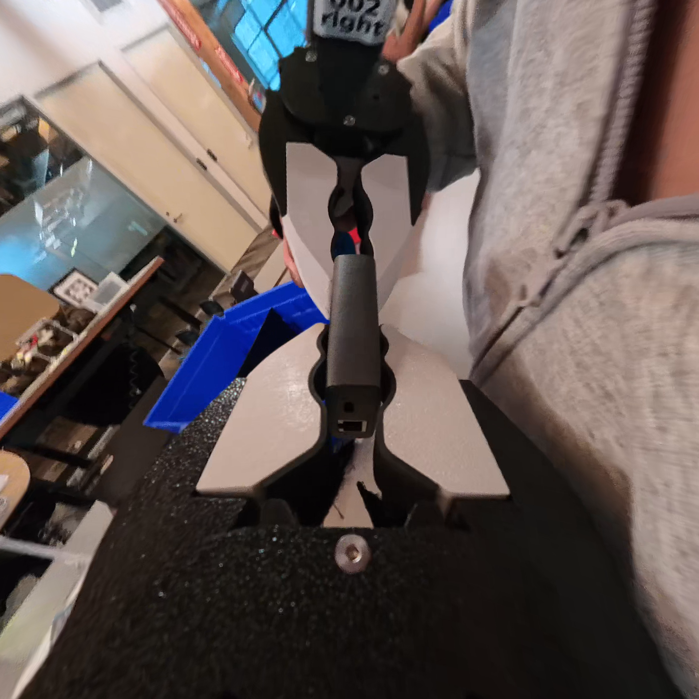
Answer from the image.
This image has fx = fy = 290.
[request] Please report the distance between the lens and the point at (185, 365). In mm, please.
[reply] approx. 475 mm
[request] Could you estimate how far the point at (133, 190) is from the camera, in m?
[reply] approx. 3.389 m
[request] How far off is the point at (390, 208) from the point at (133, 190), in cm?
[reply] approx. 446.1 cm
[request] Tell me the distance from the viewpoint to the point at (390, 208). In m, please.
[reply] approx. 0.154 m
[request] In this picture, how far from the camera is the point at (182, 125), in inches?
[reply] approx. 153.7 in
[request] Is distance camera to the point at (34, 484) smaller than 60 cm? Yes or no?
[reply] no
